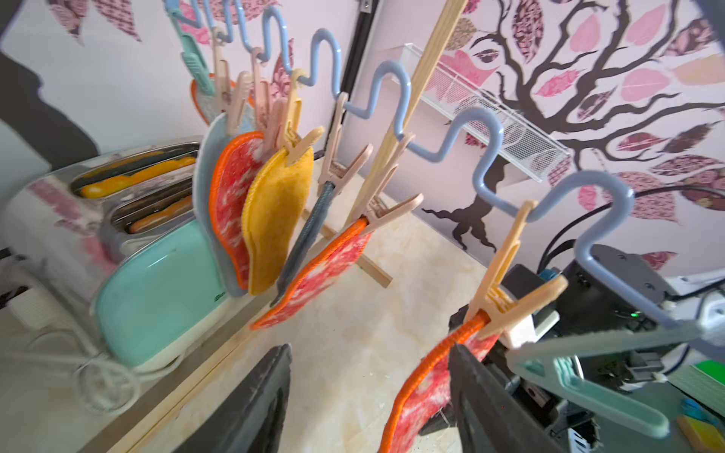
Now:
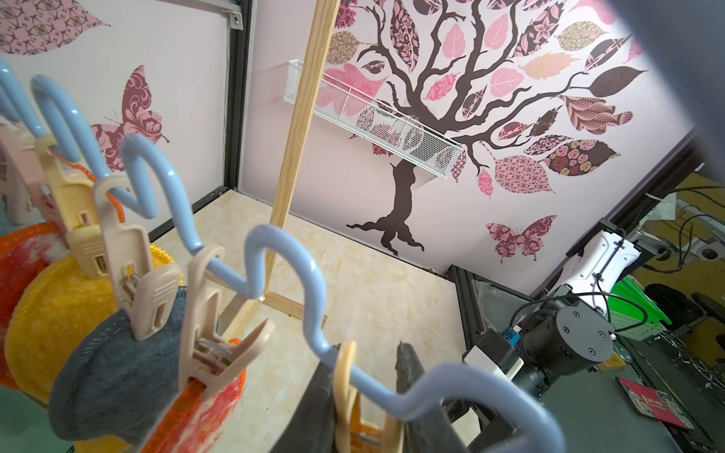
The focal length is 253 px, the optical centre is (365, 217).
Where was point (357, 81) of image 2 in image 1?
[465, 68]
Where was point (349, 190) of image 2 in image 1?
[433, 175]
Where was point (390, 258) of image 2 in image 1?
[458, 250]
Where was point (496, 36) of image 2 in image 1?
[644, 30]
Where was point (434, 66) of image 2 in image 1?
[555, 59]
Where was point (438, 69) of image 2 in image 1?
[559, 63]
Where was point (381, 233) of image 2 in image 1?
[454, 225]
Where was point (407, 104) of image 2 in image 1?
[513, 97]
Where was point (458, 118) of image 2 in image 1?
[570, 119]
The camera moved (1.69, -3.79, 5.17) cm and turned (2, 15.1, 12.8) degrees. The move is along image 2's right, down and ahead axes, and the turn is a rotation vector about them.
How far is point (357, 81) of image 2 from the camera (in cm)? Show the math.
In image 1: (465, 68)
Lens distortion: small, but non-square pixels can throw off triangulation
Depth by eye ≈ 61.6 cm
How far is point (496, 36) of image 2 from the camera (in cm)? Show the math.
In image 1: (644, 30)
Lens distortion: small, but non-square pixels can throw off triangulation
Depth by eye ≈ 52.8 cm
